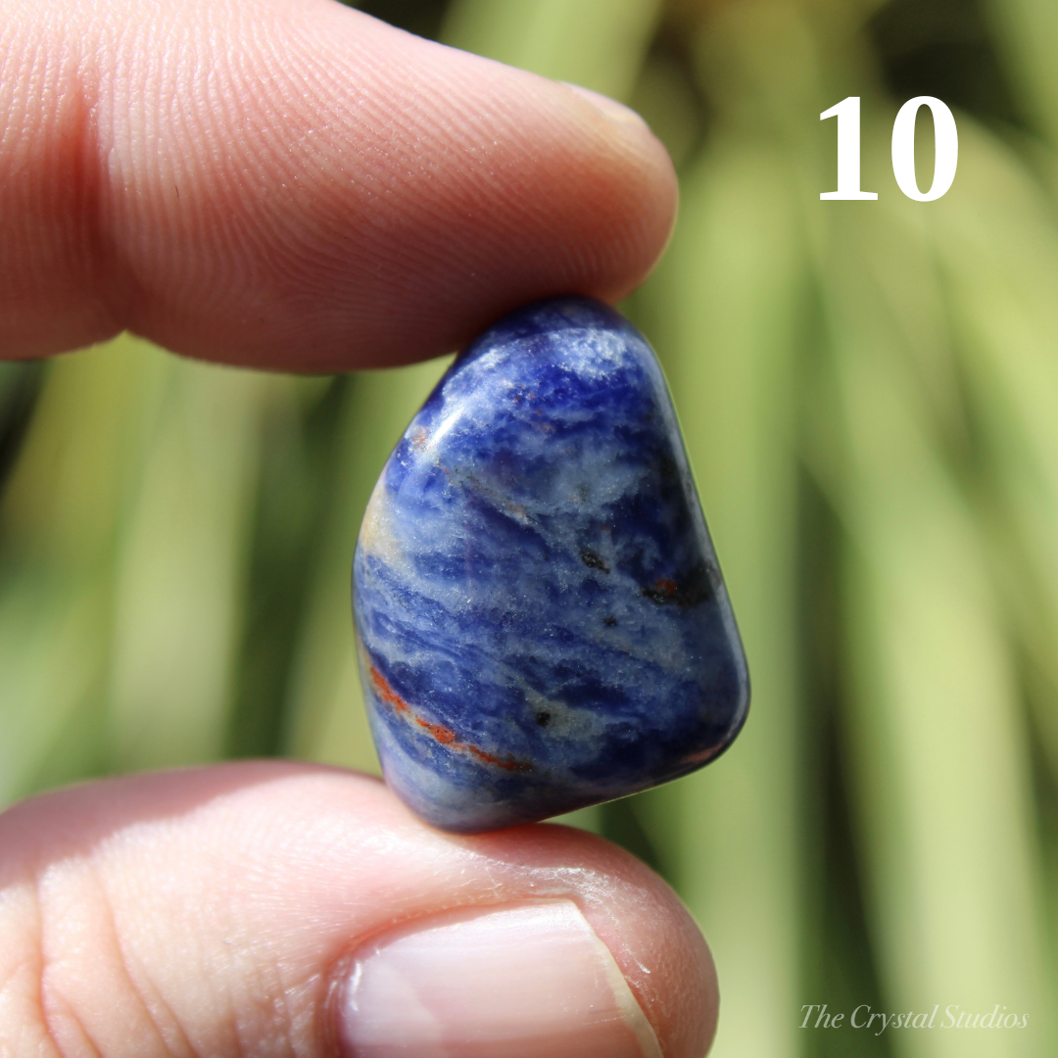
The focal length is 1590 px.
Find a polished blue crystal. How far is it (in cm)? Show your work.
Location: (544, 581)
Opposite edges: (531, 818), (560, 298)
Apparent size = √((560 − 531)² + (818 − 298)²) = 521 px
Actual size ≈ 2.6 cm
Distance = focal length × actual size ÷ apparent size = 1590 × 2.6 ÷ 521 = 7.9 cm
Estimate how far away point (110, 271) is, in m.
0.09
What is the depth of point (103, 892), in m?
0.08
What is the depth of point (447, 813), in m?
0.08
